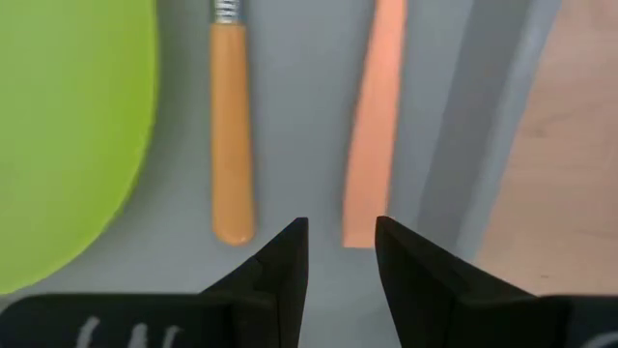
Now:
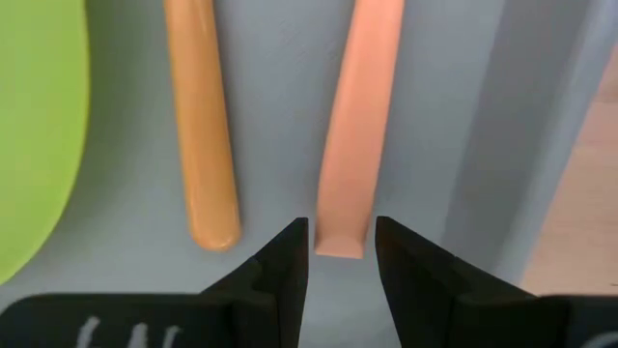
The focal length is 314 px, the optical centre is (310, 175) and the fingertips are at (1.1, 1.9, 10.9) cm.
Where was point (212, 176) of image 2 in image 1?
[236, 184]
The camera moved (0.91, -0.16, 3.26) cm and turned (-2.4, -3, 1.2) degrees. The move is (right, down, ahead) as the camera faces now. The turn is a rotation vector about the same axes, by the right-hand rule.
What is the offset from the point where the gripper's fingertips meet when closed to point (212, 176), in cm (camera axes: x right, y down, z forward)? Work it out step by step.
Match in image 1: (236, 184)
Lens distortion: small
With the camera's turn undone = (236, 184) rotated by (2.4, 3, -1.2) degrees = (253, 172)
Shift in x = 253 − 212 = 41 px
Pixels from centre = 253 − 310 = -57 px
Depth = (focal length × move right − pixels from centre × move ahead) ÷ shift = (314 × 0.91 − (-57) × 3.26) ÷ 41 = (285.74 − (-185.82)) ÷ 41 = 471.56 ÷ 41 = 11.5 cm
Right of the camera = (x − centre x) × depth ÷ focal length = (212 − 310) × 11.5 ÷ 314 = -3.6 cm
Down from the camera = (y − centre y) × depth ÷ focal length = (176 − 175) × 11.5 ÷ 314 = 0.0 cm
Offset = (right, down, depth) − fingertips = (-3.6, 0.0, 11.5) − (1.1, 1.9, 10.9) = (-4.7, -1.9, 0.6) cm
Between the fingers? maybe
